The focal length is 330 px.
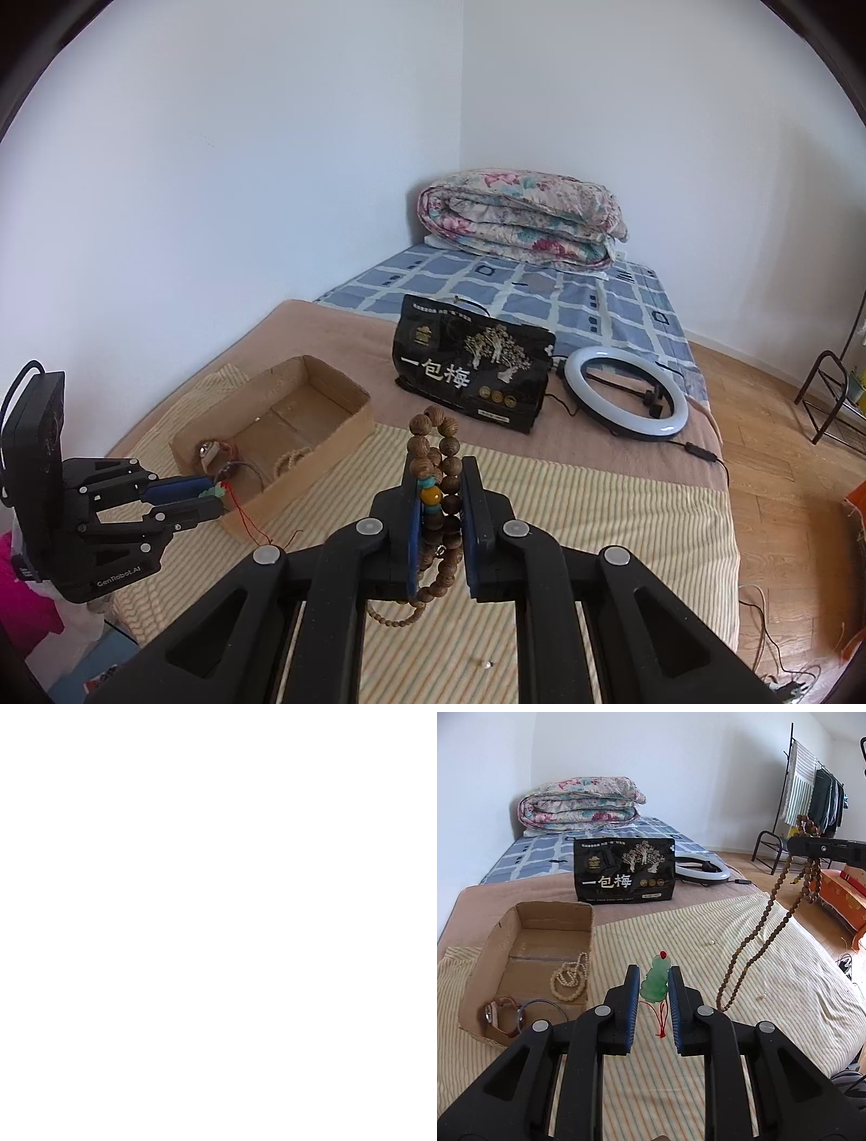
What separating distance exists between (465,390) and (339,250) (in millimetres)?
647

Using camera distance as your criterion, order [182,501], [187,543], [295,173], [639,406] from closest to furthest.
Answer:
[182,501] < [187,543] < [639,406] < [295,173]

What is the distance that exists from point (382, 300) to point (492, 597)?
810mm

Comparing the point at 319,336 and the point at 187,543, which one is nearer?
the point at 187,543

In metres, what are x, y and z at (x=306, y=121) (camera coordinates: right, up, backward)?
(-0.308, 0.611, -0.582)

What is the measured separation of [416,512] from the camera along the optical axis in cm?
8.5

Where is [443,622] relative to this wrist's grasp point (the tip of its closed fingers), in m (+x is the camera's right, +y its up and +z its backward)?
(0.006, -0.205, -0.133)

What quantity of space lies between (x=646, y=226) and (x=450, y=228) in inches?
36.81

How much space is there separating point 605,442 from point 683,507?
0.164m

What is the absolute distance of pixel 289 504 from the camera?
14.25 inches

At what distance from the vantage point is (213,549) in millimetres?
295

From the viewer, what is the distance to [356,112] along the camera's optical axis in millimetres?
706

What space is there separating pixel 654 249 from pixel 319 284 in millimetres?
1442

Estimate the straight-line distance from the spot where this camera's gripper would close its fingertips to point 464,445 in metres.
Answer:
0.319

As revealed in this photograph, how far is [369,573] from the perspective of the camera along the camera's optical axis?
0.208 ft

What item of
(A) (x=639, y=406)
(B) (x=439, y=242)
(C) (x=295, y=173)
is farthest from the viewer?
(B) (x=439, y=242)

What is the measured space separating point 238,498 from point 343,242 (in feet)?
2.524

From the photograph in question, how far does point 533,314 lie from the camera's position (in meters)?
0.806

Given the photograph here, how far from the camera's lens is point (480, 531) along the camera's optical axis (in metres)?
0.076

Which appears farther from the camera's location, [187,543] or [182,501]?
[187,543]

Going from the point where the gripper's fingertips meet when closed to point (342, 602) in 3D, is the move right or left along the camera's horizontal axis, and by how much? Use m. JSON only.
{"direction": "left", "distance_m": 0.019}

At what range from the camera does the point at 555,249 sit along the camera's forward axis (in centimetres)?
104.1

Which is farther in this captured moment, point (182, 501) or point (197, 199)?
point (197, 199)

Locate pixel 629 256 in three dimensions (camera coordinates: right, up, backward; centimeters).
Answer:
(92.0, 56.7, -131.8)

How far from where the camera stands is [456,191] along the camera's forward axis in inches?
40.56

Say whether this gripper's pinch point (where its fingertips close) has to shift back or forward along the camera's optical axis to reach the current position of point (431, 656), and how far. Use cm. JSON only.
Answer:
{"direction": "forward", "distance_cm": 10.3}

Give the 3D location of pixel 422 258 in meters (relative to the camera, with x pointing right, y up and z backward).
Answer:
(-0.042, 0.422, -1.132)
